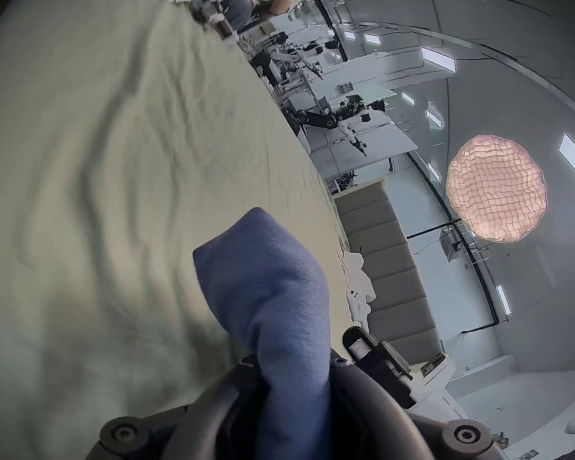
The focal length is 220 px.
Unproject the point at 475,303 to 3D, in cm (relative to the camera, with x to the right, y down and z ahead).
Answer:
(537.9, 194.7, 434.7)

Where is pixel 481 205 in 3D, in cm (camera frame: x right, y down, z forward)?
(139.4, -22.7, 114.9)

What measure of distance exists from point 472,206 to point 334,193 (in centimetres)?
280.2

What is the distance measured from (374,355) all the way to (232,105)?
50.5 cm

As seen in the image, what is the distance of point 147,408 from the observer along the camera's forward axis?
0.276 feet

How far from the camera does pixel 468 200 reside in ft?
4.032

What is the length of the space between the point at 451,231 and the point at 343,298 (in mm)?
6576

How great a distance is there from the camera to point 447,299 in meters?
4.844

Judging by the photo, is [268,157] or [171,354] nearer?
[171,354]

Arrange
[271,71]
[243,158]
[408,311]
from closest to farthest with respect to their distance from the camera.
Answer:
[243,158], [408,311], [271,71]

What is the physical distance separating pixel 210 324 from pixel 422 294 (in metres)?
1.074

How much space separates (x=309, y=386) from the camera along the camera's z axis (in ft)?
0.209

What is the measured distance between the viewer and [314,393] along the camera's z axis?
0.063 m

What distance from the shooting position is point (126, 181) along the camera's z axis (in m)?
0.139

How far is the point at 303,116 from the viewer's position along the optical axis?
260.5 centimetres

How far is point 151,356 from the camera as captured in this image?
10.9cm

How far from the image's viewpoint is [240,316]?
9.3cm

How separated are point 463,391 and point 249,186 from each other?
7372 millimetres

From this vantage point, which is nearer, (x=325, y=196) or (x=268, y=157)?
(x=268, y=157)

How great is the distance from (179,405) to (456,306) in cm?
694.5

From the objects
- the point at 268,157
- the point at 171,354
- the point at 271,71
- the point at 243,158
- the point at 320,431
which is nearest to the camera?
the point at 320,431

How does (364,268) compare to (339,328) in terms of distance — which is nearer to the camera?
(339,328)

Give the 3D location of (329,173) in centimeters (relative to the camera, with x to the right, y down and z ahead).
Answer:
(62.1, -84.9, 313.5)
